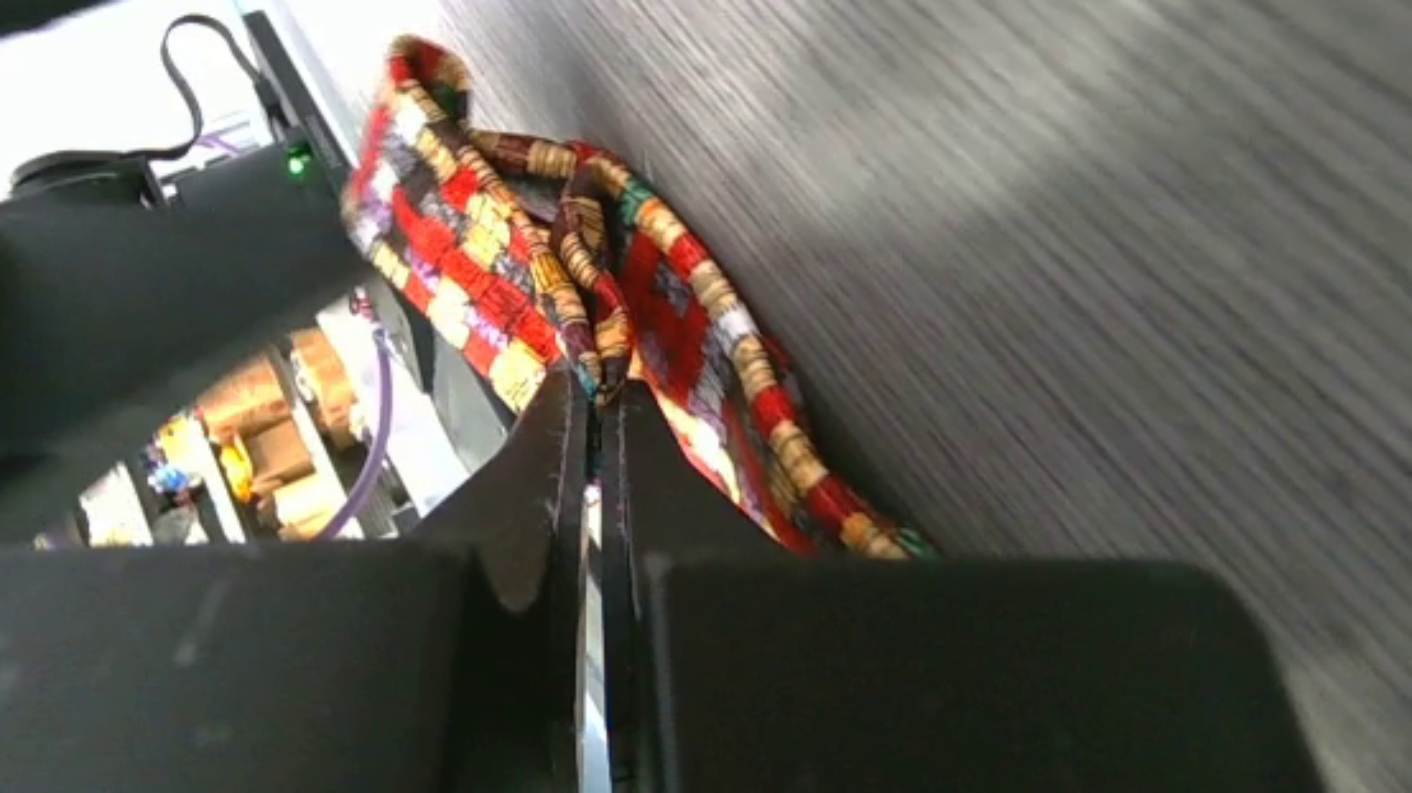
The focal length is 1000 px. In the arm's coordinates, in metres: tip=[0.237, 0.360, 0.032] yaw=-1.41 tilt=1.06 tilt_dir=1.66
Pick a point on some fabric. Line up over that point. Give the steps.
Fabric: at (528, 235)
Going straight down, the gripper lands at: (659, 366)
Gap right in the image: about -0.016 m
Gap up in the image: about 0.021 m
Image right, in the arm's axes = (cos(yaw), sin(yaw)) = (cos(-1.41), sin(-1.41)) = (0.160, -0.987)
Image up, in the arm's axes = (-sin(yaw), cos(yaw)) = (0.987, 0.160)
Move = gap right * image right + gap up * image up = -0.016 * (0.160, -0.987) + 0.021 * (0.987, 0.160) = (0.018, 0.019) m
Target = tip + move = (0.237, 0.360) + (0.018, 0.019) = (0.255, 0.379) m
Distance to move = sqrt(0.018^2 + 0.019^2) = 0.026 m
Lined up before the move (within 0.02 m)? 0.026 >= 0.02, so no
